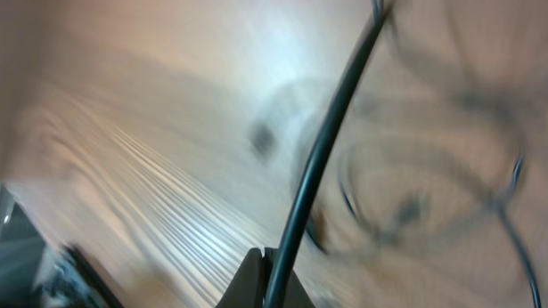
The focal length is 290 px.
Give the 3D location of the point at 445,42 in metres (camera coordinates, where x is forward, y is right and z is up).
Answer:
(0.229, 0.135, 0.088)

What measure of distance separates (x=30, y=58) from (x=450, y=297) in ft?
3.002

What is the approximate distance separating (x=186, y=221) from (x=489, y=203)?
308mm

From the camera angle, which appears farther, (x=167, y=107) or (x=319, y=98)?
(x=167, y=107)

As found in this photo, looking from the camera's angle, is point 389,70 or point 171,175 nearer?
point 389,70

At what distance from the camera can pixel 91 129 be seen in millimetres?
502

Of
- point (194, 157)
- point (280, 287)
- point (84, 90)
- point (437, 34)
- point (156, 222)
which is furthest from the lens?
point (84, 90)

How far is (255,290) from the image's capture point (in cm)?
6.6

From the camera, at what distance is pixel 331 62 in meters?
0.278

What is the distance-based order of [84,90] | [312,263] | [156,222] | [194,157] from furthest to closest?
[84,90], [156,222], [194,157], [312,263]

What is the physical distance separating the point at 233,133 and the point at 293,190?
10.0 centimetres

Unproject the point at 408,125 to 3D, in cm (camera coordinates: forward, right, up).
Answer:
(23.8, 11.0, 2.4)

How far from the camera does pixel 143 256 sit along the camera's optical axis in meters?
0.397

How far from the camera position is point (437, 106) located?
228mm

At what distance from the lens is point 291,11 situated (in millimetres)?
307

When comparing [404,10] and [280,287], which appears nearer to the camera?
[280,287]

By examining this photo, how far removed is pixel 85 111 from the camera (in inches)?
20.46

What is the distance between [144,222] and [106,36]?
340 mm

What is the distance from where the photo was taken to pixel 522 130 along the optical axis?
0.658ft

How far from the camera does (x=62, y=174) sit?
1.791 feet

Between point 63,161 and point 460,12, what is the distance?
652 millimetres

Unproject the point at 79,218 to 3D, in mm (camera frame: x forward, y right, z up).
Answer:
(498, -343, -114)

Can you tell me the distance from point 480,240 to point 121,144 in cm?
46.3
